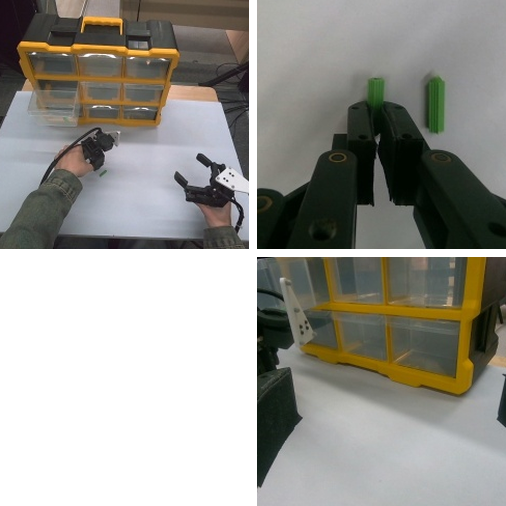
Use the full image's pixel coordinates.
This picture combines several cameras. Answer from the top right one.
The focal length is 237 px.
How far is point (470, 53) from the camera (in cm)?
10.2
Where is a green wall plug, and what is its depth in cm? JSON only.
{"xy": [376, 91], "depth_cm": 10.1}
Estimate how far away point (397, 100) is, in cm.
11.1
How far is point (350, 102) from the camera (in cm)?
11.1
